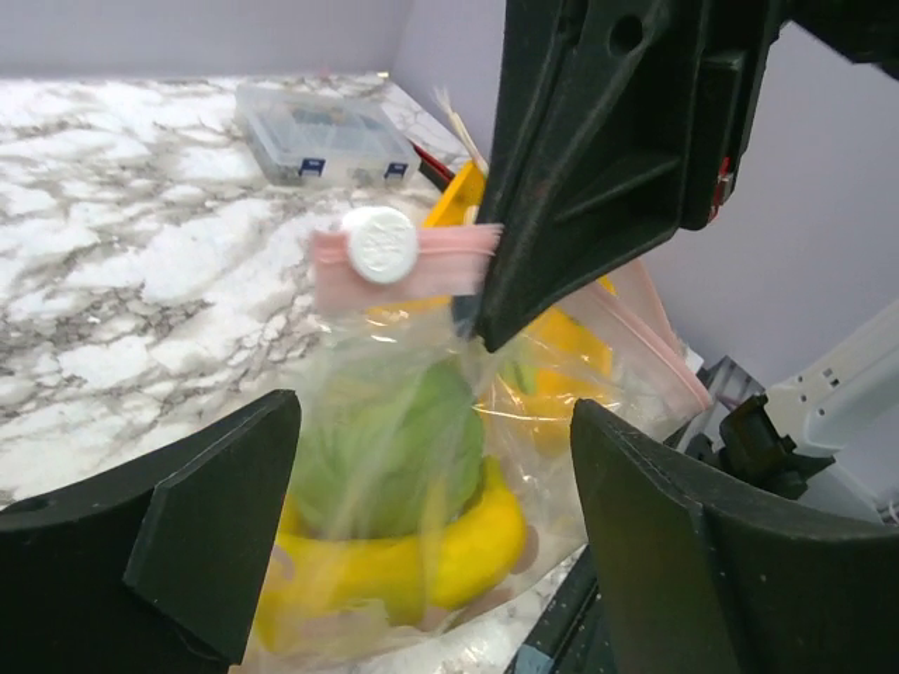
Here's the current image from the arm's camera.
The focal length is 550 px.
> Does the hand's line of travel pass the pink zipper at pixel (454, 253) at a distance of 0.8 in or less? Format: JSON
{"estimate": false}
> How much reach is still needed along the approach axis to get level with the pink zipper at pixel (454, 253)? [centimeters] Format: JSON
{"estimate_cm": 2.1}
